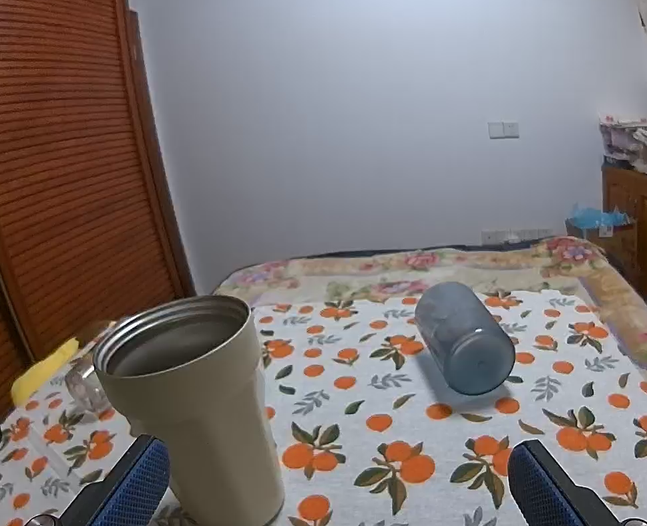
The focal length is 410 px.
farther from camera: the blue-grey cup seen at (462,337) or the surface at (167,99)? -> surface at (167,99)
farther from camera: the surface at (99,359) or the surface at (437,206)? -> surface at (437,206)
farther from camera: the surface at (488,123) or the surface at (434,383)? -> surface at (488,123)
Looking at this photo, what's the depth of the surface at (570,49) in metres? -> 1.76
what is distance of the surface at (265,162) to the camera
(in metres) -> 2.31
